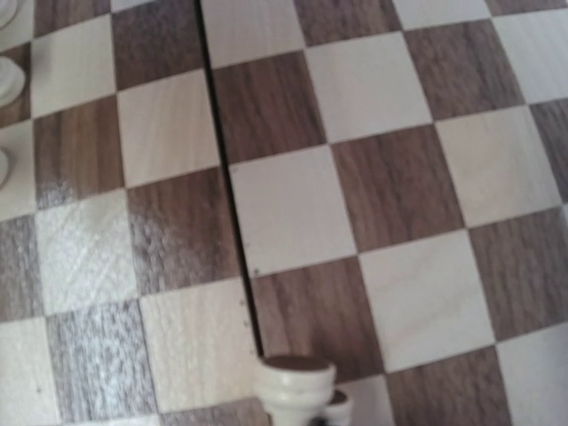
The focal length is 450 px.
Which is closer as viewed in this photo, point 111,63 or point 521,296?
point 521,296

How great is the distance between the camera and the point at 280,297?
11.3cm

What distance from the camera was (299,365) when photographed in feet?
0.289

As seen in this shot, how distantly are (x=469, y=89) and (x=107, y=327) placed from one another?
0.396ft

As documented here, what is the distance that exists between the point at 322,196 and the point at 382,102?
32 millimetres

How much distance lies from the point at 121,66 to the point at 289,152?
2.36 inches

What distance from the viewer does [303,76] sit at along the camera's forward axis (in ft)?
0.413

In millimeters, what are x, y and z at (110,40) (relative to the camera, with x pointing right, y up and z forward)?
(-54, 55, 134)

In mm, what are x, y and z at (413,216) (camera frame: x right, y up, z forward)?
(35, -1, 115)

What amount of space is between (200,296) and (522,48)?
0.119 metres

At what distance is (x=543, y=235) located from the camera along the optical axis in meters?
0.112

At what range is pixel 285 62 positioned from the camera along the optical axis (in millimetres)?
127

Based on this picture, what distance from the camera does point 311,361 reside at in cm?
9.1

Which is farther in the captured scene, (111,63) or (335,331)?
(111,63)

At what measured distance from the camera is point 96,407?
0.111 meters

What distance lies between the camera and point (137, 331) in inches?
4.50

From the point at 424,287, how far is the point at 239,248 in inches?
1.92

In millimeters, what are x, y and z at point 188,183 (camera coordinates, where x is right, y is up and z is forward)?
(-25, 8, 122)

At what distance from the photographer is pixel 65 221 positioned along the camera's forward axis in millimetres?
123

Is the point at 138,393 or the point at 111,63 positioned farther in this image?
the point at 111,63

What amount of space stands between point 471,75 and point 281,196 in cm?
6.6
